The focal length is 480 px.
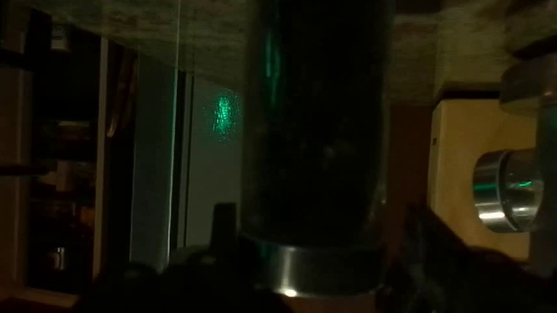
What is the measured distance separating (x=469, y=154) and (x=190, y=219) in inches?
13.08

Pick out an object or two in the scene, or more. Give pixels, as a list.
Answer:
- silver lid (321, 269)

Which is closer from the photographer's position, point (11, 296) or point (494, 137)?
point (494, 137)

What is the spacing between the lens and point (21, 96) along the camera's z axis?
308.3 centimetres

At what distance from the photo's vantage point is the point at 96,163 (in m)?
3.245

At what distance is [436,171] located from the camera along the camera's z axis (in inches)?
15.04

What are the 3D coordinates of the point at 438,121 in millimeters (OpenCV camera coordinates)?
(126, -27, 398)

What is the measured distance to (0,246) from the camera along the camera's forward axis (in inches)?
123.82

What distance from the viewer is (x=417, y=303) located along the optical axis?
1.251 ft

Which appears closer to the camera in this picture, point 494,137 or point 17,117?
point 494,137

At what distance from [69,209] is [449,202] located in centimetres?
336.1

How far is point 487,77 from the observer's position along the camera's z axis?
32.1 cm

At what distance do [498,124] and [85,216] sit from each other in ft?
10.827

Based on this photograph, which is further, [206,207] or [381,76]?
[206,207]

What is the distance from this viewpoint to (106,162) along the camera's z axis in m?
3.065

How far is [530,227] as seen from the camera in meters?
0.255

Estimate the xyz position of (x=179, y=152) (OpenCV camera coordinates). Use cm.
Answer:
(-12.3, -0.5, 58.3)

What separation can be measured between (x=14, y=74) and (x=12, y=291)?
5.072 ft
